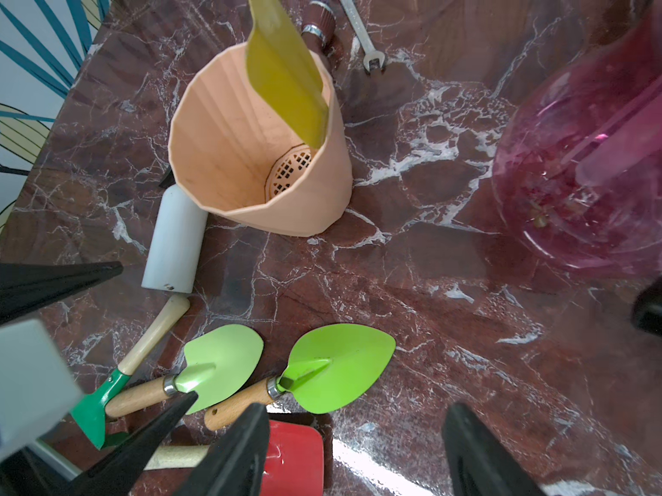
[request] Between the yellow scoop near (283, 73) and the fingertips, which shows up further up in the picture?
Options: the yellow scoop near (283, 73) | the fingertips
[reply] the yellow scoop near (283, 73)
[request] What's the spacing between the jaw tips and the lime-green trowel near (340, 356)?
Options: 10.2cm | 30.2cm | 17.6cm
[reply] 17.6cm
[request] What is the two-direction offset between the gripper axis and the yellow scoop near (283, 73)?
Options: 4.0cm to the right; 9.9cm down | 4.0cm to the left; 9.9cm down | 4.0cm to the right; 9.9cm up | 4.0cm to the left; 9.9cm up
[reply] 4.0cm to the left; 9.9cm up
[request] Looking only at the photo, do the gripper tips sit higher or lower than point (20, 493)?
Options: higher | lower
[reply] higher
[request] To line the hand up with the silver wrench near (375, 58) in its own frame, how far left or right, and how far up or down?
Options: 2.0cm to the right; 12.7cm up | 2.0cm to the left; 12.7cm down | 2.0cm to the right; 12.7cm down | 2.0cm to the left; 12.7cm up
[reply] 2.0cm to the right; 12.7cm up
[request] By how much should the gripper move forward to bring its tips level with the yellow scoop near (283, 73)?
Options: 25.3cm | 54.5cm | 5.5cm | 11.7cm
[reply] 11.7cm
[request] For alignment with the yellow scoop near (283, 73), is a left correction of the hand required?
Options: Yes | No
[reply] Yes
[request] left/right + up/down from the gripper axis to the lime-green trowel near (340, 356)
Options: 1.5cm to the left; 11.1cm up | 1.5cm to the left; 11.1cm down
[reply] 1.5cm to the left; 11.1cm down
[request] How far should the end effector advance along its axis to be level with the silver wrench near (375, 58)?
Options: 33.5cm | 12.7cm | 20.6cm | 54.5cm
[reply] 33.5cm
